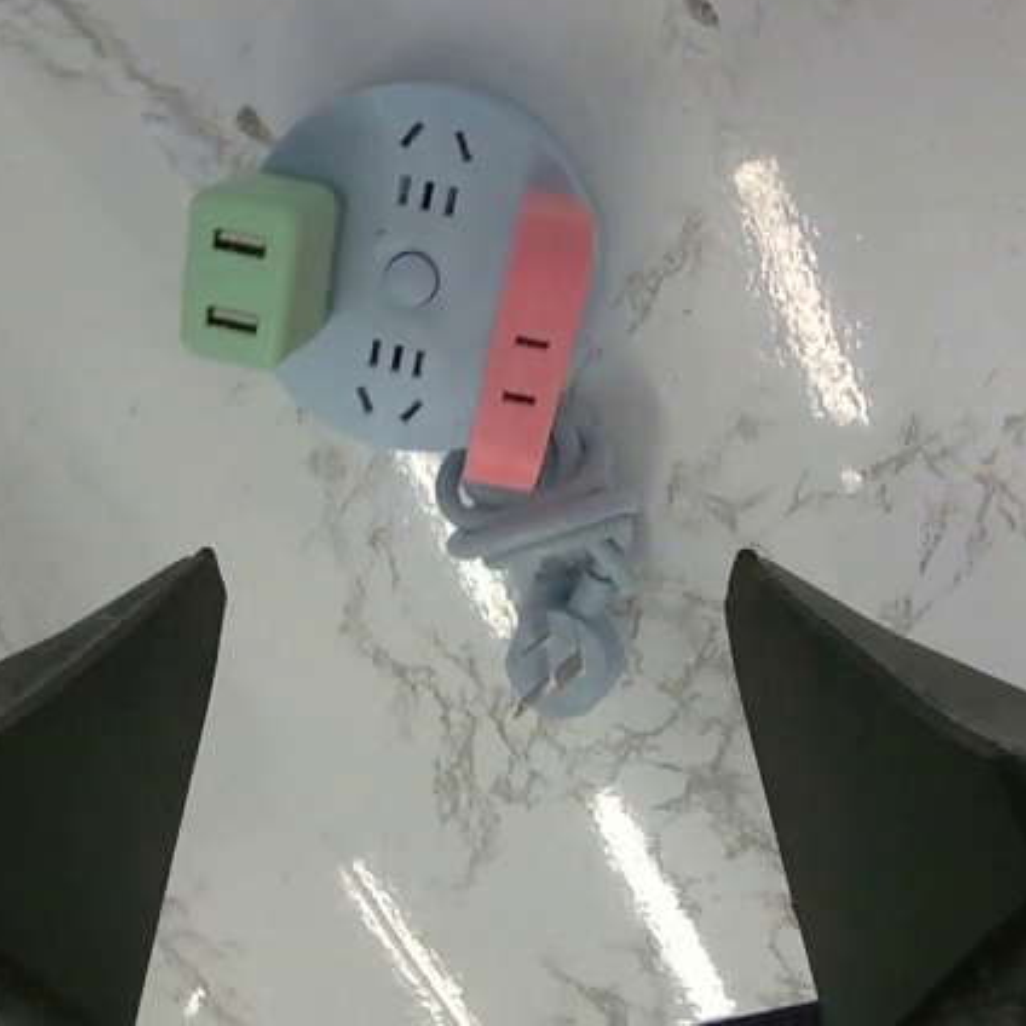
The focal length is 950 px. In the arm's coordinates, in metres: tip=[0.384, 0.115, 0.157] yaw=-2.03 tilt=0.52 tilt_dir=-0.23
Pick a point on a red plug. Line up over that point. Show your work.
Red plug: pixel (533, 337)
Spot straight below the gripper: (512, 442)
Offset right in the image ≈ 0.004 m
Offset up in the image ≈ 0.023 m
Image right, in the arm's axes = (cos(yaw), sin(yaw)) = (cos(-2.03), sin(-2.03)) = (-0.443, -0.896)
Image up, in the arm's axes = (-sin(yaw), cos(yaw)) = (0.896, -0.443)
Move = offset right * image right + offset up * image up = 0.004 * (-0.443, -0.896) + 0.023 * (0.896, -0.443) = (0.019, -0.014) m
New position = tip + move = (0.384, 0.115) + (0.019, -0.014) = (0.403, 0.101) m
Length of the move = sqrt(0.019^2 + (-0.014)^2) = 0.024 m
Lined up to begin with (within 0.02 m)? 0.024 >= 0.02, so no
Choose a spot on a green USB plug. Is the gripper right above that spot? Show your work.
Green USB plug: pixel (260, 228)
Spot straight below the gripper: (512, 442)
Offset right in the image ≈ -0.057 m
Offset up in the image ≈ 0.044 m
Image right, in the arm's axes = (cos(yaw), sin(yaw)) = (cos(-2.03), sin(-2.03)) = (-0.443, -0.896)
Image up, in the arm's axes = (-sin(yaw), cos(yaw)) = (0.896, -0.443)
Move = offset right * image right + offset up * image up = -0.057 * (-0.443, -0.896) + 0.044 * (0.896, -0.443) = (0.065, 0.032) m
New position = tip + move = (0.384, 0.115) + (0.065, 0.032) = (0.449, 0.147) m
Length of the move = sqrt(0.065^2 + 0.032^2) = 0.072 m
Lined up (within 0.02 m)? 0.072 >= 0.02, so no
